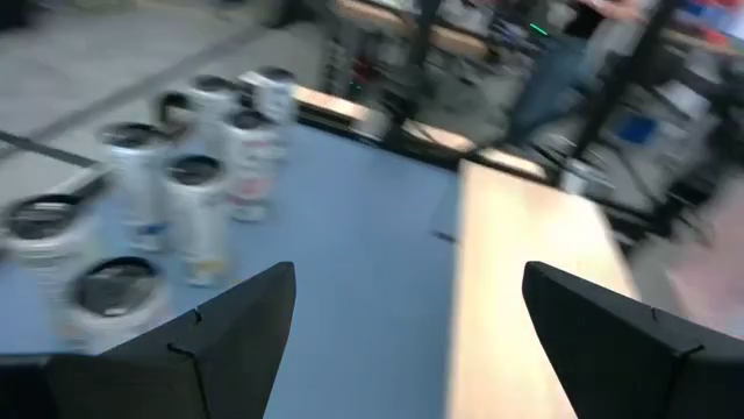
Q1. In the real world, how wide is the canned beverage near [194, 175]?
1. 8.3cm 2. 5.9cm
A1. 2. 5.9cm

Q2. Which one is more distant from the lens: the canned beverage near [194, 175] or the placed can near [249, 128]?
1. the placed can 2. the canned beverage
A2. 1. the placed can

